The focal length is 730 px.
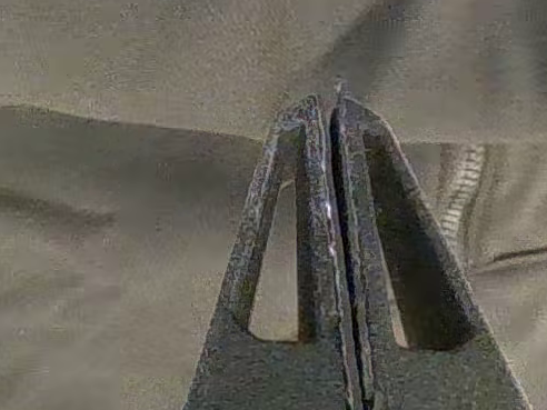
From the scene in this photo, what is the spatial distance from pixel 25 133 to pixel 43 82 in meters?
0.023

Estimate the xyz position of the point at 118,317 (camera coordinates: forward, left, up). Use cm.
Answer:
(25.7, 5.4, -3.9)

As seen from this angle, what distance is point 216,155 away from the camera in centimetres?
23.9

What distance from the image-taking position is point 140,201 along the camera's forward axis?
23.8 centimetres

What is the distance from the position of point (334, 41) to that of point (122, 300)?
11.4 centimetres

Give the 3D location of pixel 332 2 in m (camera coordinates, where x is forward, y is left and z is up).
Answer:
(0.216, -0.018, 0.062)

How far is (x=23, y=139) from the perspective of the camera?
0.711ft

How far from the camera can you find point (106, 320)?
0.838 ft

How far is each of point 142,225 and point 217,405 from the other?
16.6 centimetres

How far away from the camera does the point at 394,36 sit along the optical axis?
0.733 ft

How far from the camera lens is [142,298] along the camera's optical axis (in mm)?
255

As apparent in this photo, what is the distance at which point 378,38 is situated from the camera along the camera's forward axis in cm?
22.3

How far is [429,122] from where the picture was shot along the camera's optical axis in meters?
0.235

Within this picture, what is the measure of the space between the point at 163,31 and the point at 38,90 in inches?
1.54

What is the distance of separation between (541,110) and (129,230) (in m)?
0.143

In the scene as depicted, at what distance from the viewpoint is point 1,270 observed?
0.233 m

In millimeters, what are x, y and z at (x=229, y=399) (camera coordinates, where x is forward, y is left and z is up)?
(81, 5, -21)

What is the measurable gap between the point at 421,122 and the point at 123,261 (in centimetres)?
10.9
